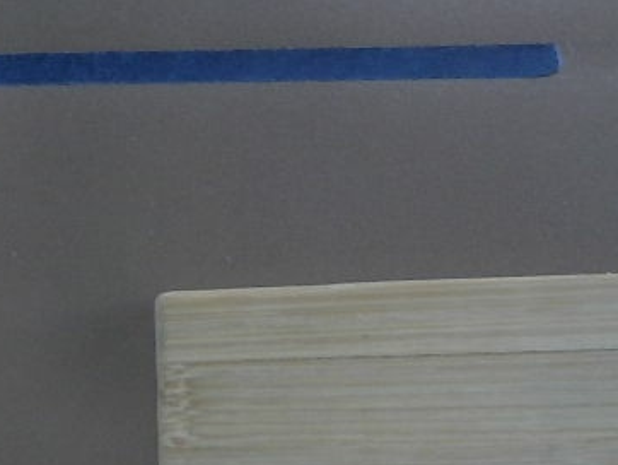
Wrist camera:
Seen from the camera, pixel (210, 245) lies at a depth of 23.8 centimeters.
The camera sees pixel (574, 105) at a depth of 23.4 centimeters.
From pixel (210, 245) to pixel (188, 409) it is 5.0 centimeters.
The actual distance between pixel (390, 209) and pixel (52, 118) is close to 10.8 centimeters.
